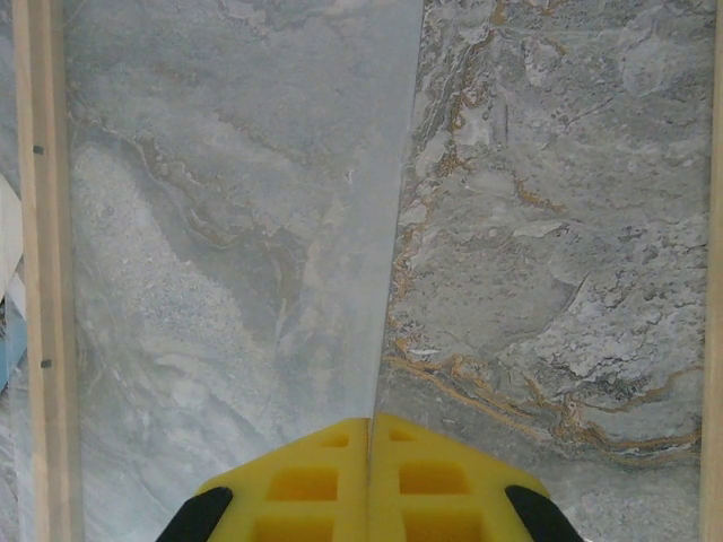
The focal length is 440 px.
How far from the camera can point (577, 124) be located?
13.5 centimetres

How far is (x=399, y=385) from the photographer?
16.6 cm

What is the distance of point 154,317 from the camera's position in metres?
0.225

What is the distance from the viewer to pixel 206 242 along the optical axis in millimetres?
206

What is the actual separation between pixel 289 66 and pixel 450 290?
0.113 m

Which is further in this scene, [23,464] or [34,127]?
[23,464]

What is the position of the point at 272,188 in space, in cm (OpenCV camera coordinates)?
(-3.8, -3.6, 18.7)

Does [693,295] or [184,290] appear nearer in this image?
[693,295]

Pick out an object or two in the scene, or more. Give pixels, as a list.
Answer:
- clear pane (226, 226)

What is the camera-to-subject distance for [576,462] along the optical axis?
139 mm

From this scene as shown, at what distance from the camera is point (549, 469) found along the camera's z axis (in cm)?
14.3

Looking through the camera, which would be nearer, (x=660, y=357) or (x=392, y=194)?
(x=660, y=357)

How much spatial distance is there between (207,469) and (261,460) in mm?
164

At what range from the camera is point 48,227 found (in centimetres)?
25.0

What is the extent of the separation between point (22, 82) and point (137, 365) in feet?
0.611

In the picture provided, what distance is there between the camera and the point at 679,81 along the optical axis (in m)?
0.123

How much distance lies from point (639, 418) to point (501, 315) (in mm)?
50

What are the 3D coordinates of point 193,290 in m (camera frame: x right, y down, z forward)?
(-0.081, 0.009, 0.211)
